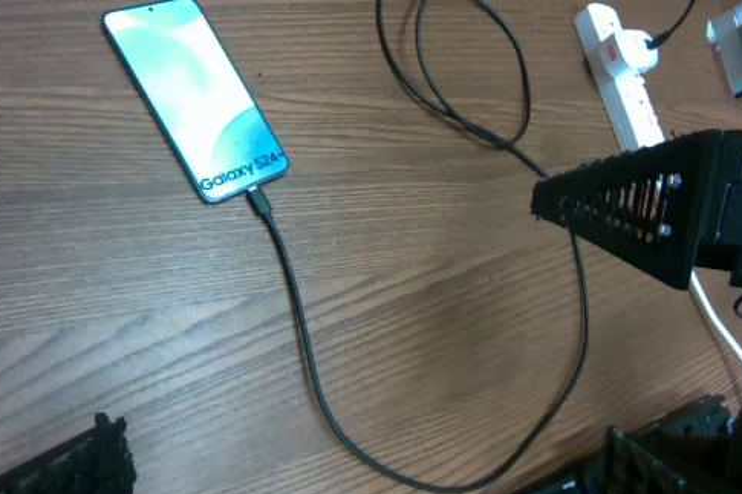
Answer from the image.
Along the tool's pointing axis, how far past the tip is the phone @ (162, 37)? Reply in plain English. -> That'd be 34.0 cm.
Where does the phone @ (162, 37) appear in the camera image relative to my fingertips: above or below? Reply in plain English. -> The phone @ (162, 37) appears above the fingertips in the camera image.
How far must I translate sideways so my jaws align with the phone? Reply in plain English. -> 15.5 cm to the left, approximately.
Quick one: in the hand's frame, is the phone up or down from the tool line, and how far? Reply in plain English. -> Go 7.1 cm up.
